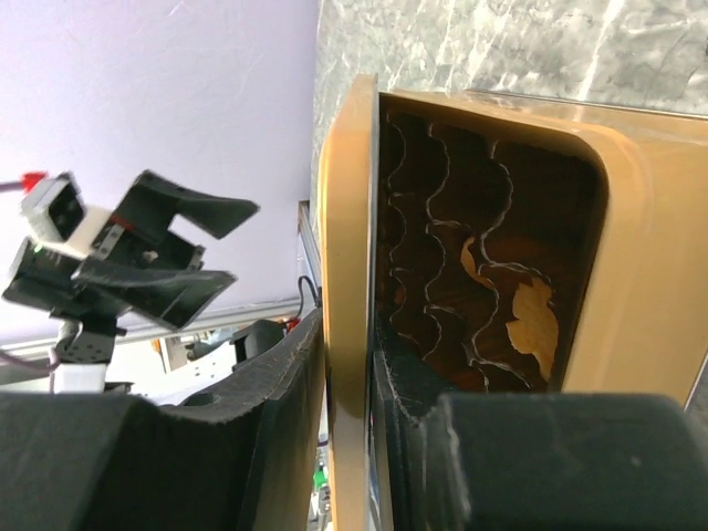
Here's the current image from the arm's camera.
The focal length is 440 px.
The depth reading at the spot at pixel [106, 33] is 55.9 centimeters.
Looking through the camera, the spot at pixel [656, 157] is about 10.0 centimeters away.
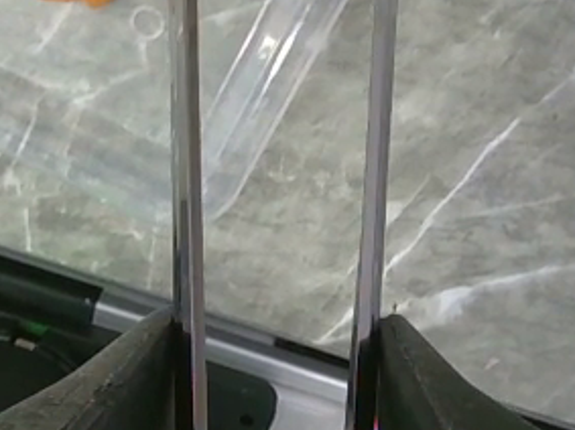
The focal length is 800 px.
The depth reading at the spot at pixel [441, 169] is 27.5 centimeters.
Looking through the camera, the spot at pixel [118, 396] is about 10.2 centimeters away.
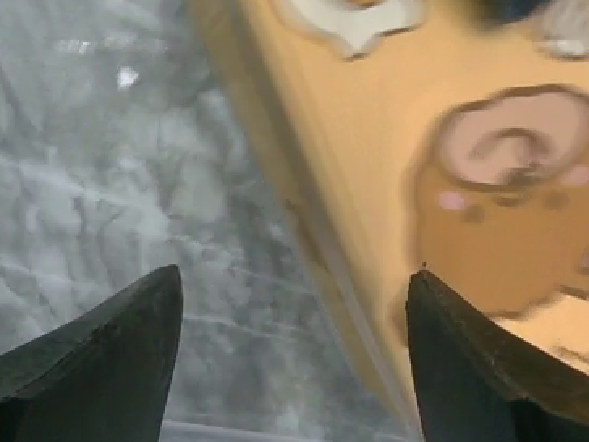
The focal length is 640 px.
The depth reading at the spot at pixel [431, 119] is 16.2 centimeters.
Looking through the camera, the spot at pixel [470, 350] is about 9.4 centimeters away.
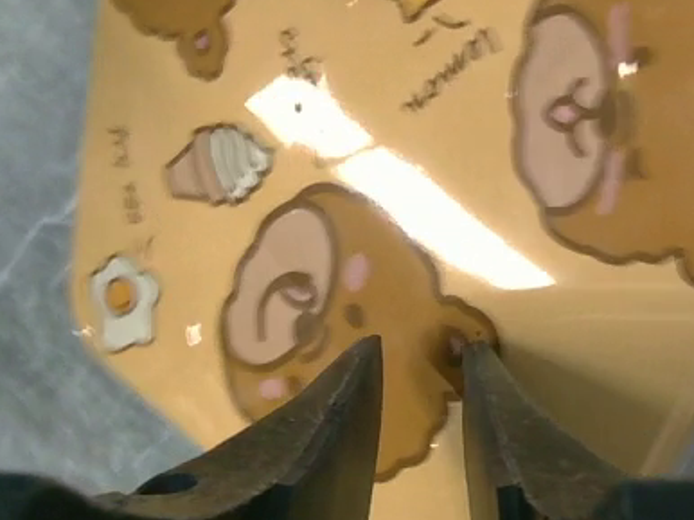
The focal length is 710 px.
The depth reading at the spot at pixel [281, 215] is 17.5 centimeters.
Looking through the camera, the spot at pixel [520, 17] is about 12.9 centimeters away.
